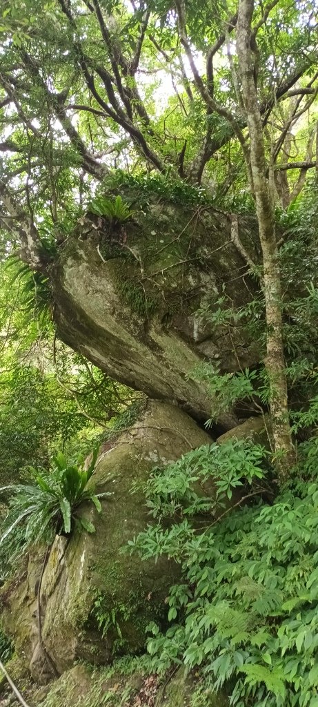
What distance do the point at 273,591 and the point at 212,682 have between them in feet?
2.32

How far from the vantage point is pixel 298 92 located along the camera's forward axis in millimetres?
5035

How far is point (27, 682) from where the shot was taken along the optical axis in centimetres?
370

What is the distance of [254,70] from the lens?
360cm

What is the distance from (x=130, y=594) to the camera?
10.7ft

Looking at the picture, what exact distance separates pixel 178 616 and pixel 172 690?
59 cm

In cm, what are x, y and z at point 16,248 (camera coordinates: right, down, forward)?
(-192, -142, 534)

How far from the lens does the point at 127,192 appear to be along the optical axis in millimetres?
4863

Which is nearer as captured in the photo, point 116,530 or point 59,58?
point 116,530

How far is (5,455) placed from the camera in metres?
5.95

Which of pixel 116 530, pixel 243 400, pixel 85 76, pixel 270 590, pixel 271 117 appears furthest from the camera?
pixel 271 117

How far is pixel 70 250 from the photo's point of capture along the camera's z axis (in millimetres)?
4668

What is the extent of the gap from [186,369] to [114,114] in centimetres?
405

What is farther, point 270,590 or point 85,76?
point 85,76

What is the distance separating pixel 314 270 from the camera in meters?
4.00

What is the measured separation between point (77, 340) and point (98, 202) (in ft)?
5.48

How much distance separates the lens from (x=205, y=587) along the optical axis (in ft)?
9.00

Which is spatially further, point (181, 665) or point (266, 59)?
point (266, 59)

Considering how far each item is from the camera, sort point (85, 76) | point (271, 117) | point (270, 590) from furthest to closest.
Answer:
point (271, 117)
point (85, 76)
point (270, 590)

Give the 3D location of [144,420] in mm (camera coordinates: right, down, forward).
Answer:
(-169, 784, 4605)

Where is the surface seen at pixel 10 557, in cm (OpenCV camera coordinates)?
(-163, 225, 435)

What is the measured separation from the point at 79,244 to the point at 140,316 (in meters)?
1.13

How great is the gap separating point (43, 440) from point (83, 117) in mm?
5862
